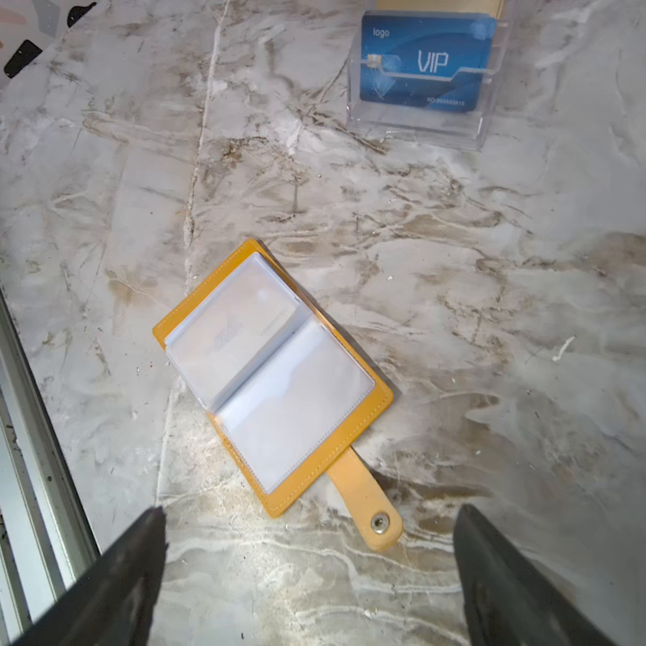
If something struck the blue card at (x=421, y=61) on its right as seen in the photo, would the blue card at (x=421, y=61) move toward the edge or the middle of the frame? Answer in JSON.
Answer: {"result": "the middle"}
Would the blue card at (x=421, y=61) be cut away before the middle if you cropped the photo bit by bit from its right side? Answer in JSON.
Answer: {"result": "yes"}
